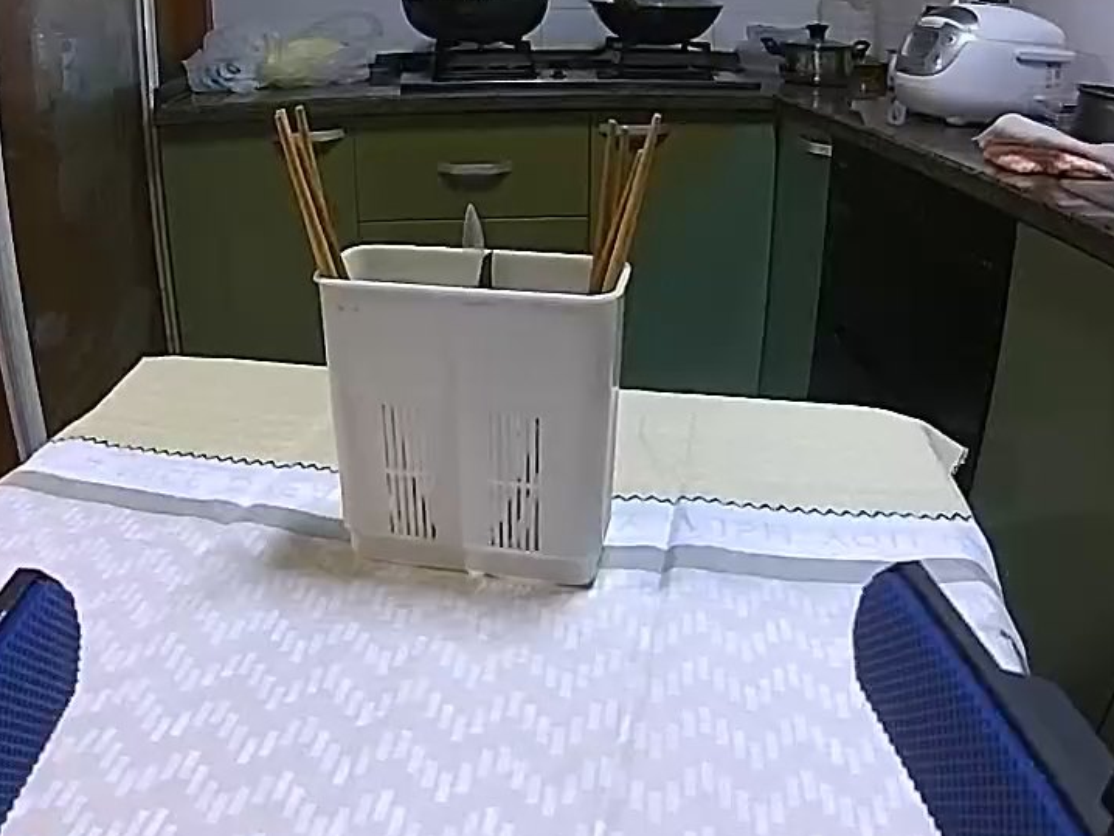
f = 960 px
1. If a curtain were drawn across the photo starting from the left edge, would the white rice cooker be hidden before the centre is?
No.
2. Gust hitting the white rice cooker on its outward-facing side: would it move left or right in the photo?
Left.
